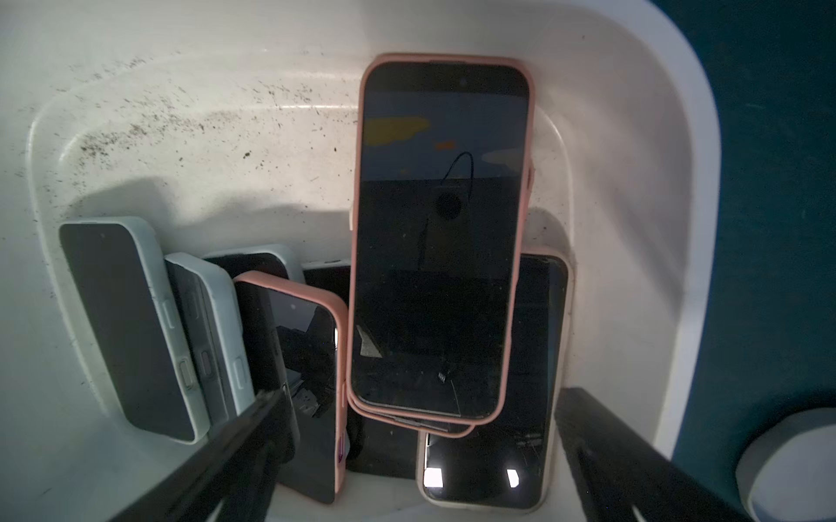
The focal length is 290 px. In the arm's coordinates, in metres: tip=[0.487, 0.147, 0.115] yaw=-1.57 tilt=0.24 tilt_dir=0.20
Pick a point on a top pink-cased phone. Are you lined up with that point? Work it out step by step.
Top pink-cased phone: at (439, 235)
Going straight down, the gripper lands at: (433, 335)
Gap right in the picture ≈ 0.002 m
Gap up in the picture ≈ 0.046 m
Picture right, in the arm's axes = (cos(yaw), sin(yaw)) = (cos(-1.57), sin(-1.57)) = (0.001, -1.000)
Picture up, in the arm's axes = (-sin(yaw), cos(yaw)) = (1.000, 0.001)
Move = gap right × picture right + gap up × picture up = 0.002 × (0.001, -1.000) + 0.046 × (1.000, 0.001) = (0.046, -0.002) m
Target = tip + move = (0.487, 0.147) + (0.046, -0.002) = (0.533, 0.145) m
Distance to move = √(0.046² + (-0.002)²) = 0.046 m
Lined up (within 0.02 m)? 0.046 ≥ 0.02, so no
